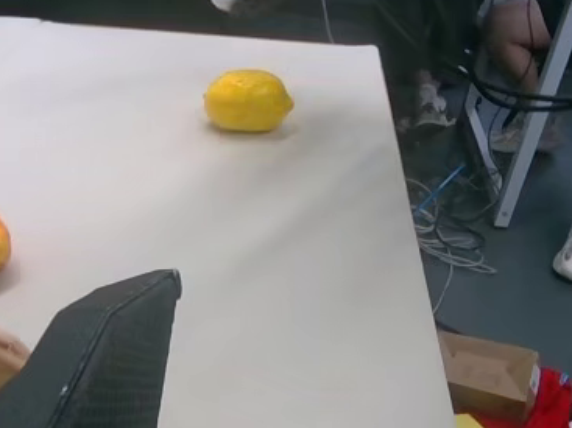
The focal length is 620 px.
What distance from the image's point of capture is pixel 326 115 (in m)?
0.587

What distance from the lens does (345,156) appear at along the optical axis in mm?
528

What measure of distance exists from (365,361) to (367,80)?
389 mm

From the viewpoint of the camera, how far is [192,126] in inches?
21.75

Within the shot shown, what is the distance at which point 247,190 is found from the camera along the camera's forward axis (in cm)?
47.7

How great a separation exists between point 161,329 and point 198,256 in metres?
0.321

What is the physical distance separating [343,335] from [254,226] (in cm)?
11.5

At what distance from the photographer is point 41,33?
0.714 meters

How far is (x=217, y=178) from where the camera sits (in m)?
0.488

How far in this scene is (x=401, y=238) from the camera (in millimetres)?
442

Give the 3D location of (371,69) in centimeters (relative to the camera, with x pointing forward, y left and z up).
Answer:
(68.4, -9.6, 16.2)

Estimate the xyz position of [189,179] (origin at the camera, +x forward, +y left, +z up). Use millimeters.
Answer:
(484, 74, 27)

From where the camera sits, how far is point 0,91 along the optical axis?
23.54 inches

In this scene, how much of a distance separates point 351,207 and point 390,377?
161mm

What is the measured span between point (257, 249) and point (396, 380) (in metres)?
0.135

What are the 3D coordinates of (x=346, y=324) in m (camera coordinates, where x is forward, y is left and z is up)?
(0.370, -0.037, -0.067)

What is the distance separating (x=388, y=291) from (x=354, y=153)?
0.568 feet

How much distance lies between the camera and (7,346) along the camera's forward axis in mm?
235
